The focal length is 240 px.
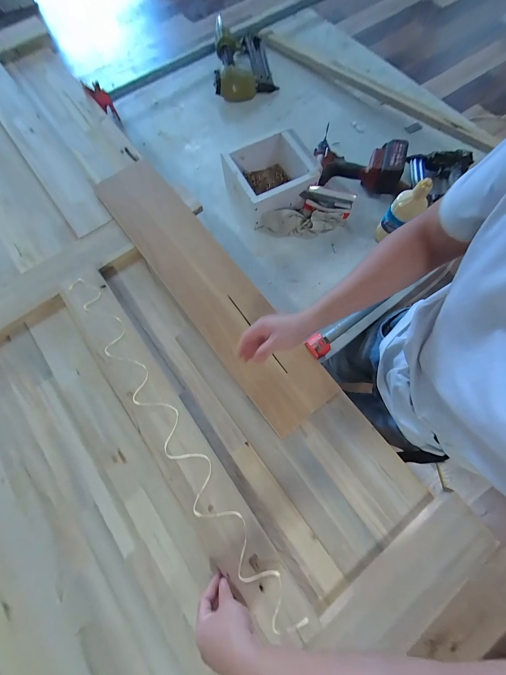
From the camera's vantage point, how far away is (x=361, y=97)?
2.666 ft

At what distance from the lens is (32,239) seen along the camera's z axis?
1.930 ft

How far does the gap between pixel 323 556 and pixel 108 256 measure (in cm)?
74.5

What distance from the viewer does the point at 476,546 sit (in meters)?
0.406

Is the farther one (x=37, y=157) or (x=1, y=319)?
(x=37, y=157)

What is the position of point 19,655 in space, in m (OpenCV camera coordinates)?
(-0.375, 0.509, 0.388)

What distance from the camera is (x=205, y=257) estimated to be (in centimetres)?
55.0

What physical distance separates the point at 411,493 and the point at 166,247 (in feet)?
2.309

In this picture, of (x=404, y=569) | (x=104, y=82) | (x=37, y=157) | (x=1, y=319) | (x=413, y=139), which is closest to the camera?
(x=404, y=569)

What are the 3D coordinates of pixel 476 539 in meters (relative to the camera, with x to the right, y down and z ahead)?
(0.377, 0.340, 0.408)

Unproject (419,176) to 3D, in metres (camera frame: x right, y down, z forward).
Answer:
(0.483, -0.468, 0.703)

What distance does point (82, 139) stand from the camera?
666mm

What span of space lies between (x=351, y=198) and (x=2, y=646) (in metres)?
1.117

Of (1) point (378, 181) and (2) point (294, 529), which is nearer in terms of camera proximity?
(2) point (294, 529)

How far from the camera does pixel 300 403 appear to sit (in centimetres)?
48.7

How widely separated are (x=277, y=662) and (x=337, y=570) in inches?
7.36

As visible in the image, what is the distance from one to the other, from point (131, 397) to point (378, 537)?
0.515 metres

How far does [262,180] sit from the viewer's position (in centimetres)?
72.0

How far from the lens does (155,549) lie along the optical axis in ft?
1.404

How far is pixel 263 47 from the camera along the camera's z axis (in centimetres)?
79.9

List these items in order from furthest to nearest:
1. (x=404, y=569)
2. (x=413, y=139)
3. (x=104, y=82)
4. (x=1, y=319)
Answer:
(x=104, y=82) > (x=413, y=139) > (x=1, y=319) > (x=404, y=569)

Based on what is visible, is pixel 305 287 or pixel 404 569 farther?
pixel 305 287

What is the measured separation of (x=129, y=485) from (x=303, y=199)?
78.0 cm
